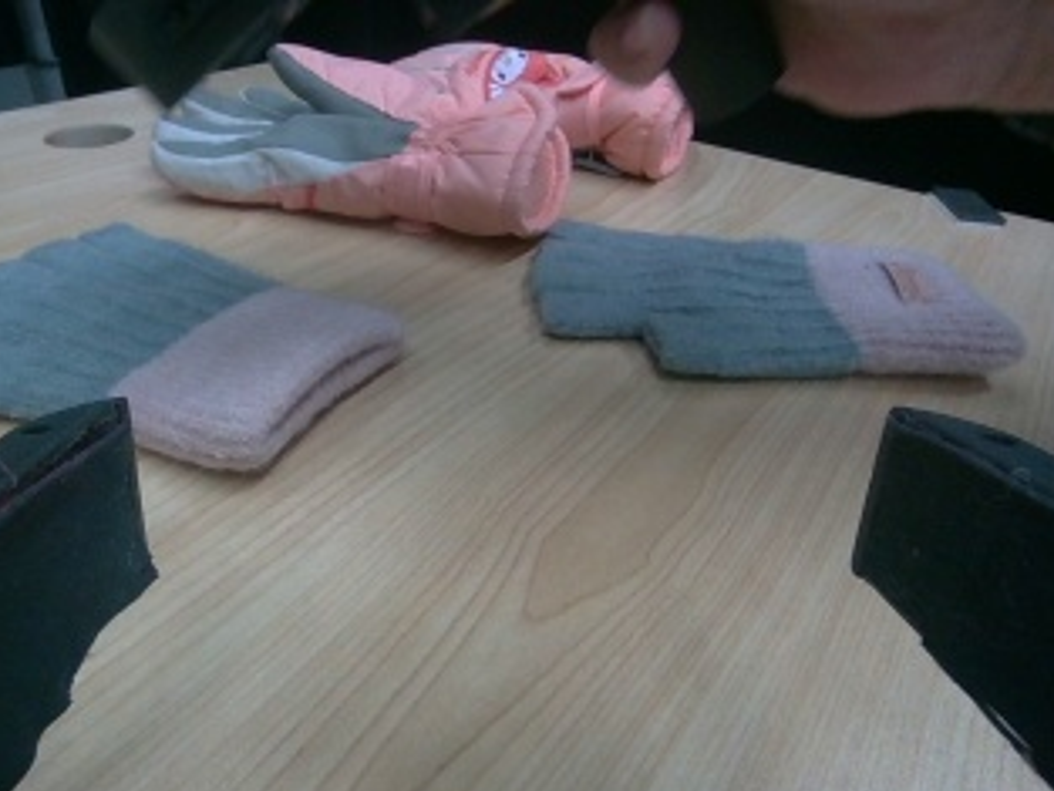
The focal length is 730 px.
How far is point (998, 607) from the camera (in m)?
0.072
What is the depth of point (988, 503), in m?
0.073
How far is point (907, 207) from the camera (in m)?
0.368
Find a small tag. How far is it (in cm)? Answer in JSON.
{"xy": [904, 281], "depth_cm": 26.9}
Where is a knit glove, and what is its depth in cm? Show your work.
Pixel: (772, 304)
Edges: (529, 291), (1022, 331)
Apparent size = sqrt((1022 - 529)^2 + (331 - 291)^2) = 495 px
Real size: about 16.7 cm
Depth = focal length * real size / apparent size = 730 * 16.7 / 495 = 24.6 cm
